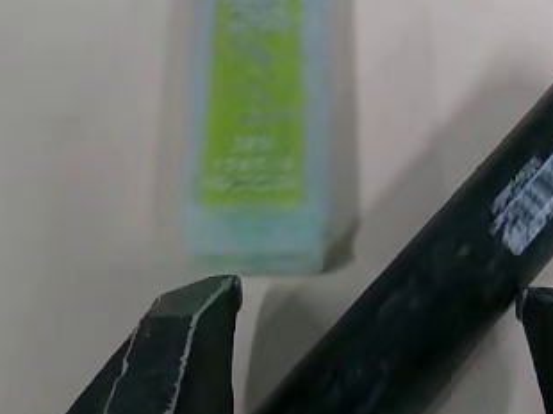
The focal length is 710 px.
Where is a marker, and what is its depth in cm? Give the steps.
Location: (436, 288)
Edges: (387, 267), (473, 345)
Apparent size = √((473 - 387)² + (345 - 267)²) = 116 px
Real size ≈ 1.8 cm
Depth = focal length · real size / apparent size = 710 · 1.8 / 116 = 11.0 cm
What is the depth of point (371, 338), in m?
0.104
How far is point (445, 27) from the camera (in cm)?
14.3
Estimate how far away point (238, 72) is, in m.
0.124
